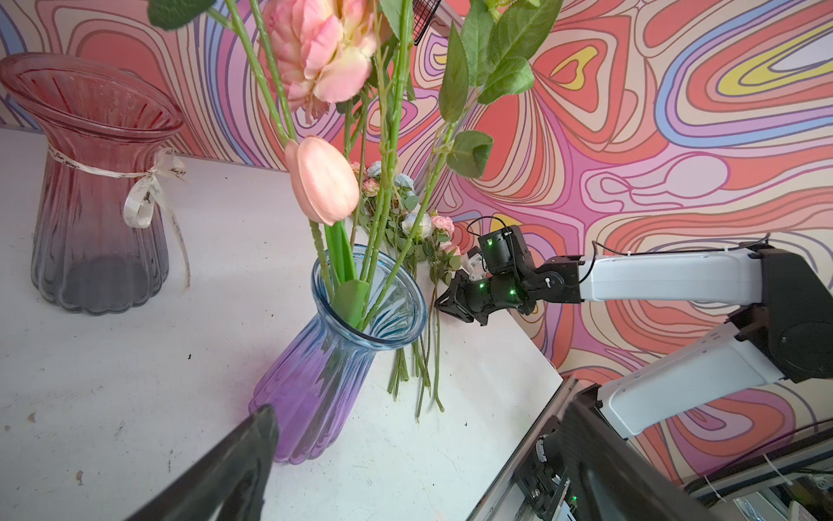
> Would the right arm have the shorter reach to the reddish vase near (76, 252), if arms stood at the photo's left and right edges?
no
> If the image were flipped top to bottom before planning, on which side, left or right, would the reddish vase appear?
left
